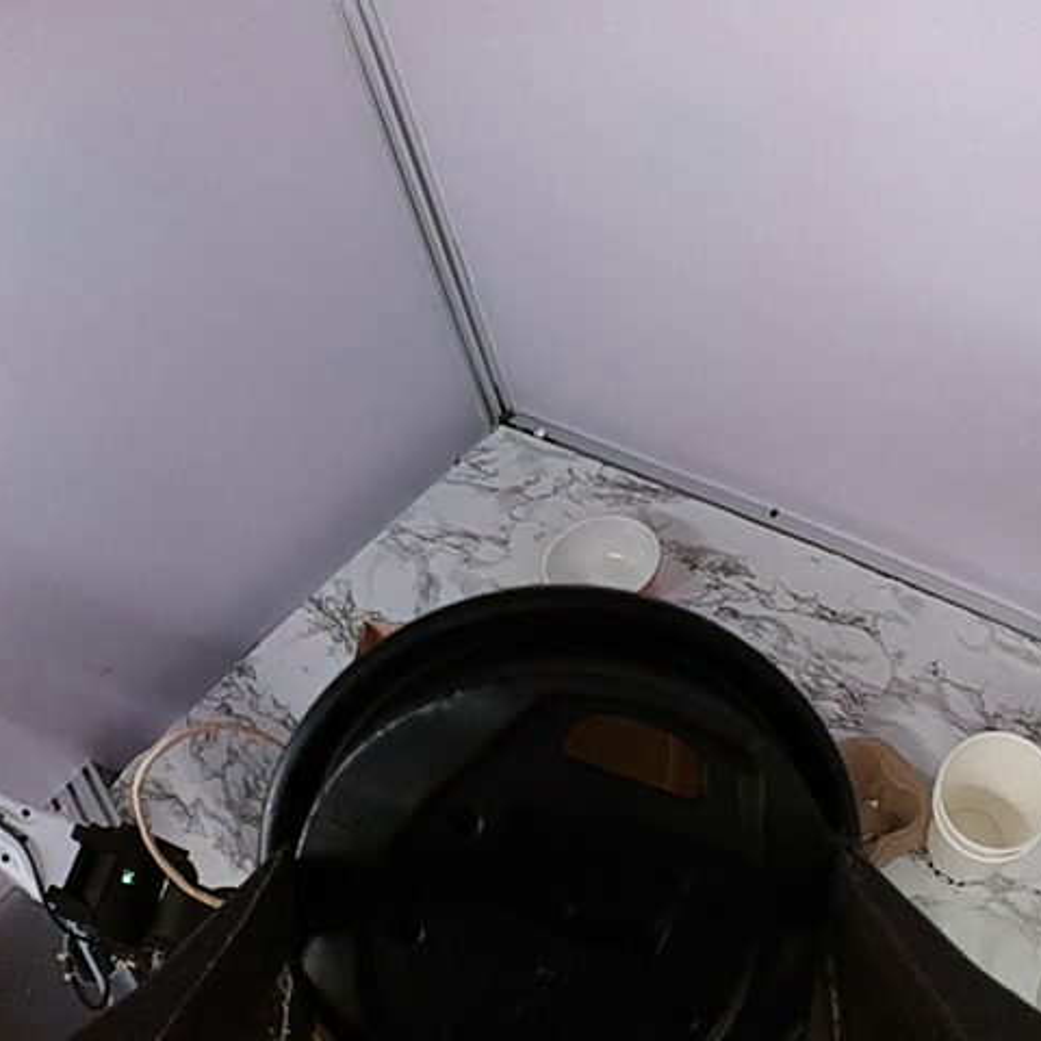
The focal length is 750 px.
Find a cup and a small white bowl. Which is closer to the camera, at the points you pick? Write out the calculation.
Cup: at (994, 803), depth ≈ 43.8 cm
Small white bowl: at (603, 551), depth ≈ 77.3 cm
Comparison: 43.8 < 77.3
Closer: cup
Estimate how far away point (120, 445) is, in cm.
69.7
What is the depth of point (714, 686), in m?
0.093
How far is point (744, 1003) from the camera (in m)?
0.075
